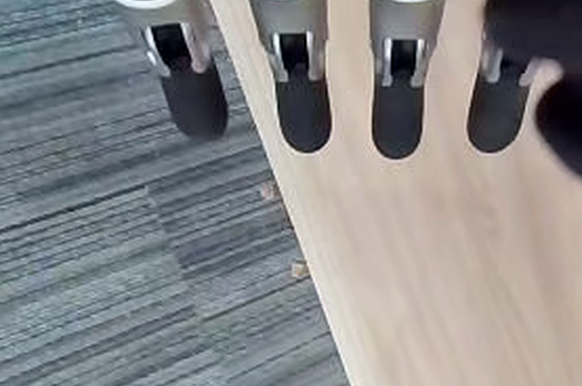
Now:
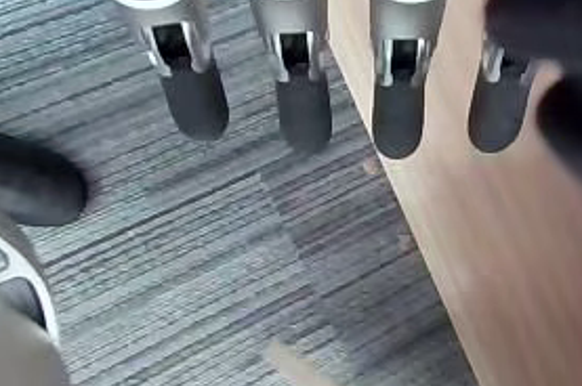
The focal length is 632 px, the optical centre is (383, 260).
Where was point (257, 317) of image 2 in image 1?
[130, 337]
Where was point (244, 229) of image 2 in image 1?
[125, 244]
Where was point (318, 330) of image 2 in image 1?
[196, 354]
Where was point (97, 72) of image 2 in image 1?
out of view
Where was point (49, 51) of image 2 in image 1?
out of view
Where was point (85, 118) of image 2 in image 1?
out of view
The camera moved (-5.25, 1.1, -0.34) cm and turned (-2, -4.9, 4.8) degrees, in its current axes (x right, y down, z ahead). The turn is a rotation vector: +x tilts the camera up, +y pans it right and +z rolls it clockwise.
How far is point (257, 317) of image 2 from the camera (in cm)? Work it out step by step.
In image 1: (130, 337)
Lens distortion: small
Without the rotation = (130, 337) rotated by (2, 4.9, -4.8) degrees = (198, 331)
Parallax in x = 198 - 257 = -59 px
Pixels from centre = 198 - 383 = -185 px
Depth = (focal length * move right - pixels from centre * move ahead) / parallax = (632 * (-5.25) - (-185) * (-0.34)) / (-59) = (-3318 - 62.9) / (-59) = -3380.9 / (-59) = 57.3 cm
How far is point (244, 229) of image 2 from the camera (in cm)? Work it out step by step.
In image 1: (125, 244)
Lens distortion: small
Without the rotation = (125, 244) rotated by (2, 4.9, -4.8) degrees = (184, 242)
Parallax in x = 184 - 244 = -60 px
Pixels from centre = 184 - 383 = -199 px
Depth = (focal length * move right - pixels from centre * move ahead) / parallax = (632 * (-5.25) - (-199) * (-0.34)) / (-60) = (-3318 - 67.66) / (-60) = -3385.66 / (-60) = 56.4 cm
